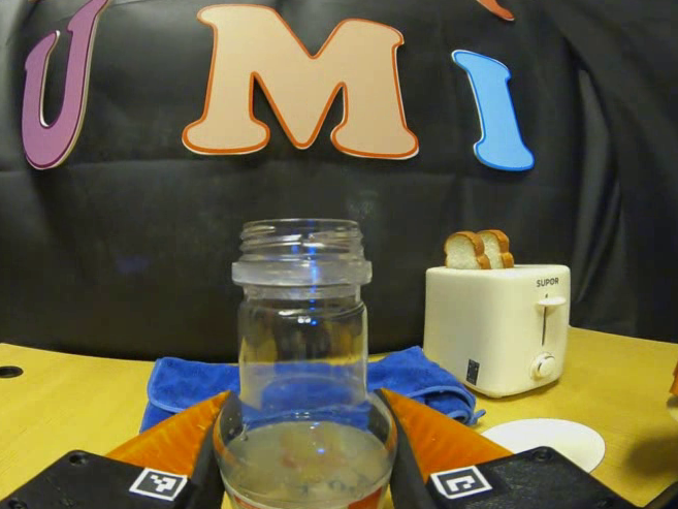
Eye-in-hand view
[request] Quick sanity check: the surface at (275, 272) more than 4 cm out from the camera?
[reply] yes
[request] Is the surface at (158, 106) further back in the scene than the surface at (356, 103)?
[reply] no
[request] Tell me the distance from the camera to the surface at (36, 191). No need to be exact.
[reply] roughly 36 cm
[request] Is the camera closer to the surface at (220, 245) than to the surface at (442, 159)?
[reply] yes
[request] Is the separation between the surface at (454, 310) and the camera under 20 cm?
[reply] no
